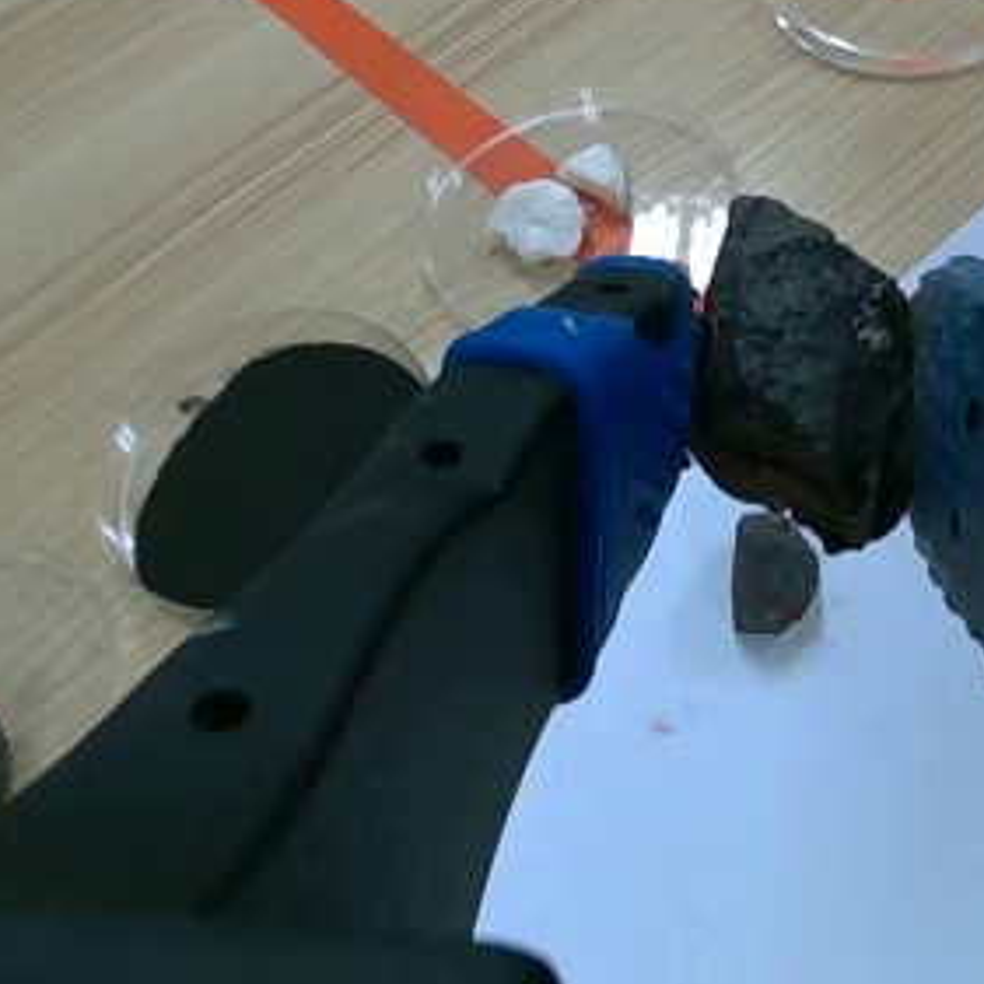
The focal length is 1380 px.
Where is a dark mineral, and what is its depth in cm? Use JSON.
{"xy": [810, 334], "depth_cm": 14.8}
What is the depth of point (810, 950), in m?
0.264
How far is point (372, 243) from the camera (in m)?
0.384
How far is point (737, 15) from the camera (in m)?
0.422
